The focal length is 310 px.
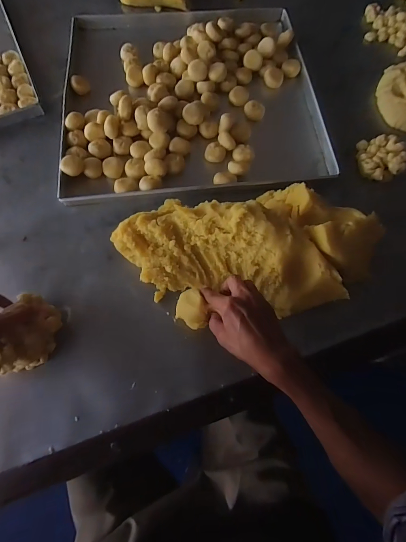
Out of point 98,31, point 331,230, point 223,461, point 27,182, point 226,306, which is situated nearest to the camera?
point 226,306

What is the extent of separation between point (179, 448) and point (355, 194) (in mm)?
598

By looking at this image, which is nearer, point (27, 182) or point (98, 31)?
point (27, 182)

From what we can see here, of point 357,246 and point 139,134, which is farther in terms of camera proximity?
point 139,134

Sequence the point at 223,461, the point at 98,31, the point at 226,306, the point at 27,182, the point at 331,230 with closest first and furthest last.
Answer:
the point at 226,306 < the point at 331,230 < the point at 223,461 < the point at 27,182 < the point at 98,31

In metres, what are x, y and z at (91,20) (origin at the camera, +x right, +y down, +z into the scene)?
(-0.263, -0.589, 0.730)

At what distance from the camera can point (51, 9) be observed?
0.800 metres

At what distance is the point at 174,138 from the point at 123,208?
0.173 meters

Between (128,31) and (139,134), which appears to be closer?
(139,134)

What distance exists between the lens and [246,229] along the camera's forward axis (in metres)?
0.448

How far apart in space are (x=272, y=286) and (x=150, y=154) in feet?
1.083

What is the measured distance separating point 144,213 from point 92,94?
15.01 inches

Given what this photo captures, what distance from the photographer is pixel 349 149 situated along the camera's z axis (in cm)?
61.5

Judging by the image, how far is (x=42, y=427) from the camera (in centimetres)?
42.9

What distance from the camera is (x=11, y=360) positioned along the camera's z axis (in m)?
0.418

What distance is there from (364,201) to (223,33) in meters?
0.478

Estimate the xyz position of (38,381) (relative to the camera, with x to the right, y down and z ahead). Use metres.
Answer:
(-0.243, 0.163, 0.456)

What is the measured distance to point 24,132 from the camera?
0.626m

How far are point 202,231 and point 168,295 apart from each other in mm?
119

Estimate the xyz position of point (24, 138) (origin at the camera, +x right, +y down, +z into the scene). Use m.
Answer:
(-0.360, -0.266, 0.623)

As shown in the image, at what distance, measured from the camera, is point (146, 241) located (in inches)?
18.78

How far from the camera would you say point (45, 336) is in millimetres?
461

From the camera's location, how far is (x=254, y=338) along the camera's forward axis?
1.219ft
